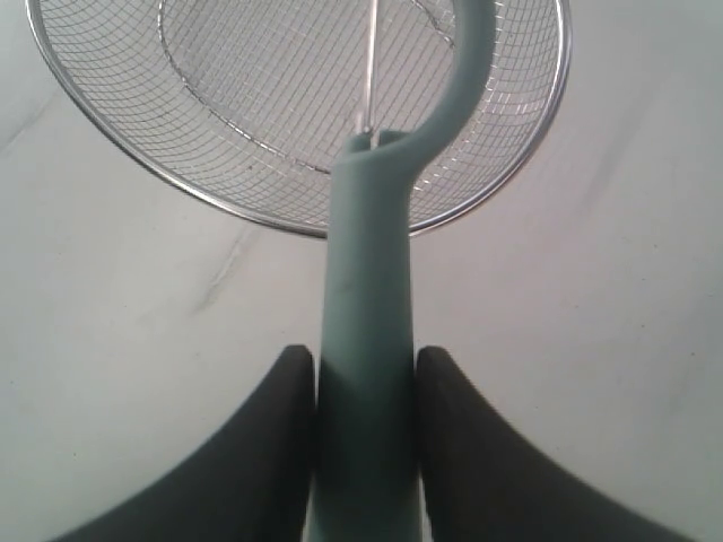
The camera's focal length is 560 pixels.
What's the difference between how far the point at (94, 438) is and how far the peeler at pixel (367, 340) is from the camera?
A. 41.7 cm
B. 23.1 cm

B

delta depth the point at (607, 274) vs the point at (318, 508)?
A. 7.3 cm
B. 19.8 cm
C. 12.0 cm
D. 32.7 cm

B

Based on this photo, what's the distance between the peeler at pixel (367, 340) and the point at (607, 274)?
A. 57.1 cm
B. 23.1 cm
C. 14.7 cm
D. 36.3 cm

B

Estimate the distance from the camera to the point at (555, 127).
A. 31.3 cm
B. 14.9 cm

A

